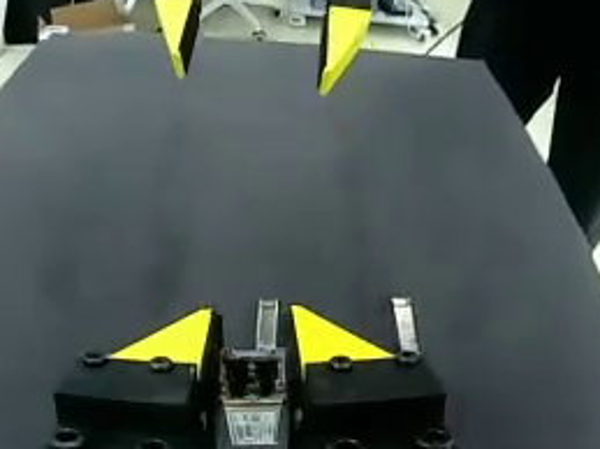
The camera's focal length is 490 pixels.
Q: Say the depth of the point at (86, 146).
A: 47.5 cm
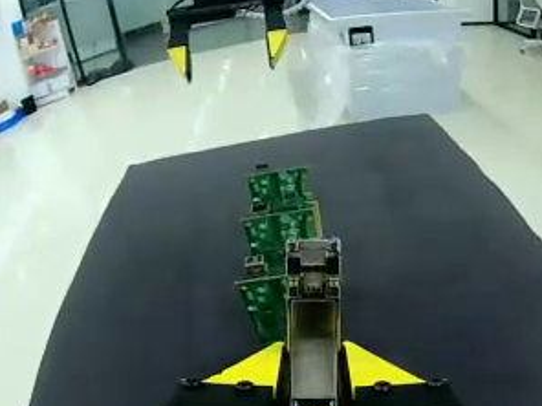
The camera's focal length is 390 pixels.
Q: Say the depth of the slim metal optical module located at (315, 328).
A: 10.9 cm
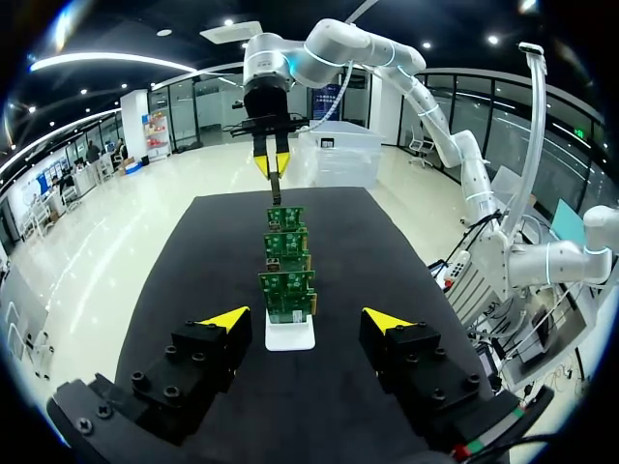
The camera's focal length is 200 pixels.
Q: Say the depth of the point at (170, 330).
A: 28.5 cm
